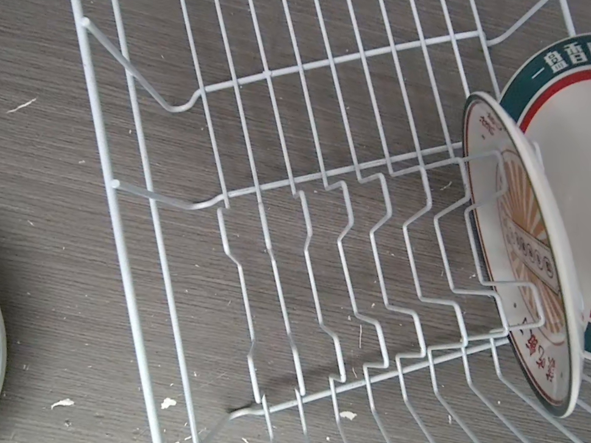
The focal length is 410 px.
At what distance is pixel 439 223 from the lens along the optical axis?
33.0 centimetres

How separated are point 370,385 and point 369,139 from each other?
0.18 m

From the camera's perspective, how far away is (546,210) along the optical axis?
0.574 feet

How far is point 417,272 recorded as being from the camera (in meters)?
0.32

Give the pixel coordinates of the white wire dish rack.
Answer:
(279,68)

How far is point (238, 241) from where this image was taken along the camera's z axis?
32.4 centimetres

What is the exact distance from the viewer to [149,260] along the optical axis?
1.048ft

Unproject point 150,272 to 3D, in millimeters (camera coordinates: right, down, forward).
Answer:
(-112, 38, 318)

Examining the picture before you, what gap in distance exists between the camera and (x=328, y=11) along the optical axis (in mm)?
351

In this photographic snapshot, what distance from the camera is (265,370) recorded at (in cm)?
31.1

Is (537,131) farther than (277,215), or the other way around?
(277,215)

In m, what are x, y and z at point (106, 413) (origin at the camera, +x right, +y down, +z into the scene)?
(-0.141, 0.135, 0.302)

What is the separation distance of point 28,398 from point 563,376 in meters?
0.35

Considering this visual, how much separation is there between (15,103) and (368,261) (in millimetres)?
302

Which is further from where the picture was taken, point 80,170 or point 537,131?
point 80,170

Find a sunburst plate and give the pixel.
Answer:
(526, 258)

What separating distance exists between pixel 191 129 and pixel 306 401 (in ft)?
0.71

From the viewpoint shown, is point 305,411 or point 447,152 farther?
point 447,152

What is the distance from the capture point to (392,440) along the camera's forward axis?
0.31 m
